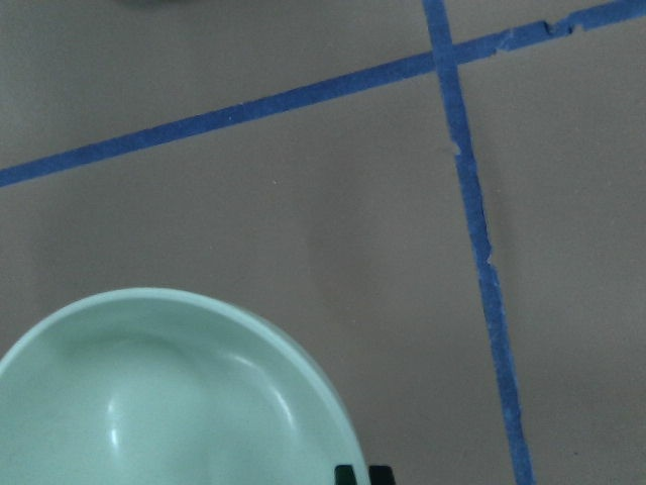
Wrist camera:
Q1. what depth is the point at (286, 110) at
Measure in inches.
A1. 9.6 inches

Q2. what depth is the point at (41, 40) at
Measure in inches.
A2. 10.4 inches

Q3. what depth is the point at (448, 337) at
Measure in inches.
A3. 9.7 inches

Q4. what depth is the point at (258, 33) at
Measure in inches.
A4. 9.5 inches

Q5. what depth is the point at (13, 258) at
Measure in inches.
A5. 11.2 inches

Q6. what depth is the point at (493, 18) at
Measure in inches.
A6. 8.8 inches

